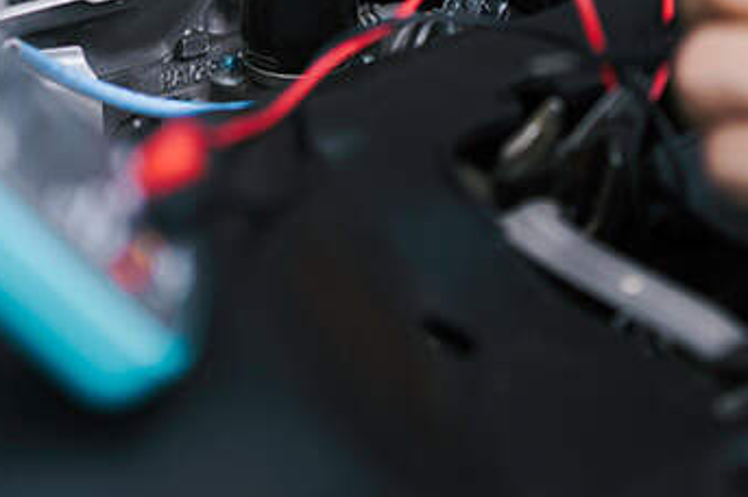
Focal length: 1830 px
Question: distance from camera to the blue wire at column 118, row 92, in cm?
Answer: Approximately 67.2 centimeters.

